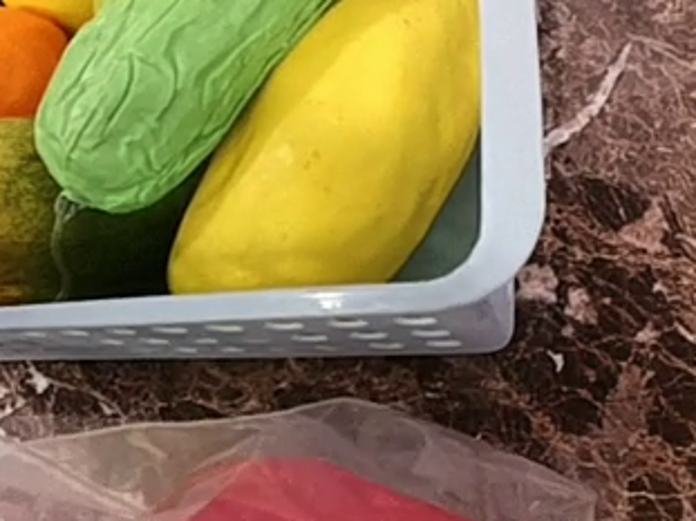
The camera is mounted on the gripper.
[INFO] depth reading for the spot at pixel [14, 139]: 18.5 cm.
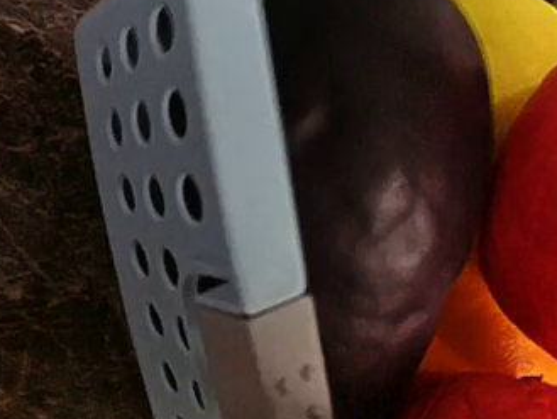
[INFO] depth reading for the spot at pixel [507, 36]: 13.1 cm.
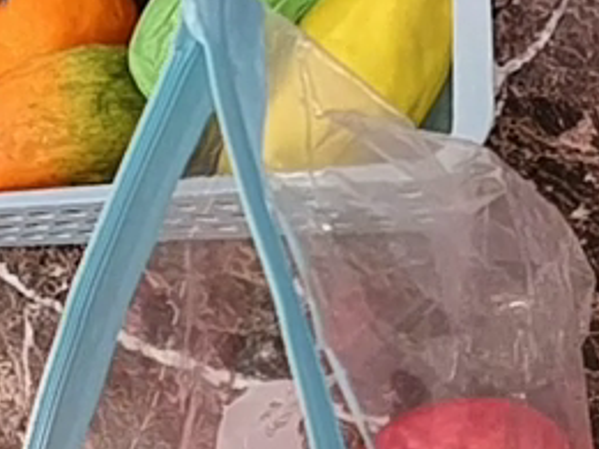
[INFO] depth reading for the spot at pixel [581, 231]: 26.4 cm.
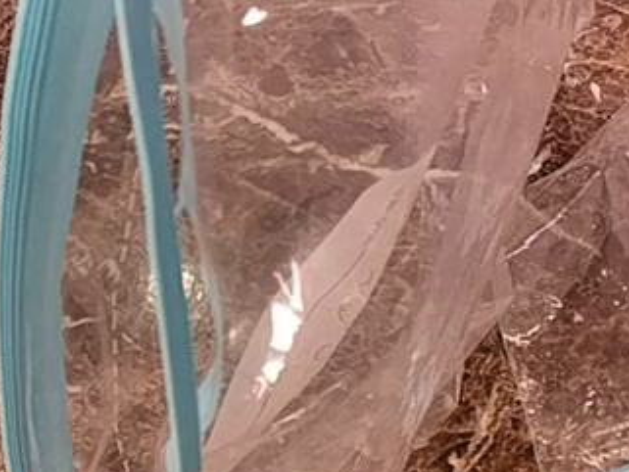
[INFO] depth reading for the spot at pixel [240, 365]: 25.9 cm.
